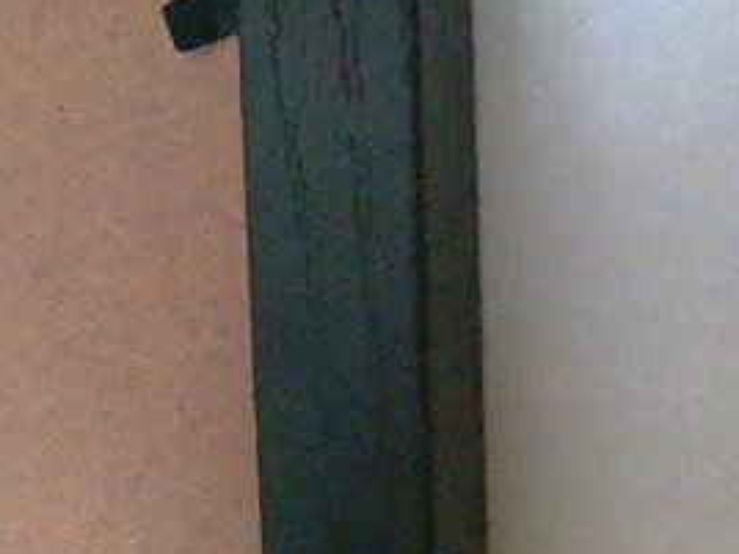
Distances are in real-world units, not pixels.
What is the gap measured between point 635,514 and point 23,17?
77mm

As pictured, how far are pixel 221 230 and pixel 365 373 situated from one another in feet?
0.085

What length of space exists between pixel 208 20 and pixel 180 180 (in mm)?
15

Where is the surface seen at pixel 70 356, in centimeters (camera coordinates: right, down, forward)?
(-3.1, 0.8, 11.2)

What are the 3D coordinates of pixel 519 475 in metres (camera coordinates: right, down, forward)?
(0.013, 0.017, 0.094)

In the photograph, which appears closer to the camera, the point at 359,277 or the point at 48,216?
the point at 359,277

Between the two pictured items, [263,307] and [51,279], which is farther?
[51,279]

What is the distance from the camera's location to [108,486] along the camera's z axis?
0.110 meters

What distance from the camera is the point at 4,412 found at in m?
0.115

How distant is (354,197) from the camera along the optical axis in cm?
8.7

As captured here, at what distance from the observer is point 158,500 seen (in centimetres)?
10.8

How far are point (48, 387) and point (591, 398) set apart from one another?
0.056 metres

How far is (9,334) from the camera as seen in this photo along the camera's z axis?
114 millimetres

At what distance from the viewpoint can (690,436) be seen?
8.9 cm

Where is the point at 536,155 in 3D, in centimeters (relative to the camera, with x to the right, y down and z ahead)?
(1.4, -1.0, 9.3)

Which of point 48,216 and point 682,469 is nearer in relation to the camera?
point 682,469

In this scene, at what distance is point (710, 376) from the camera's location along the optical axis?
0.289ft

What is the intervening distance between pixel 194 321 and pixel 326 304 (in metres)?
0.023

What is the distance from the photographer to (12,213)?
4.49 inches

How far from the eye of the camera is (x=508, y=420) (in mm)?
94
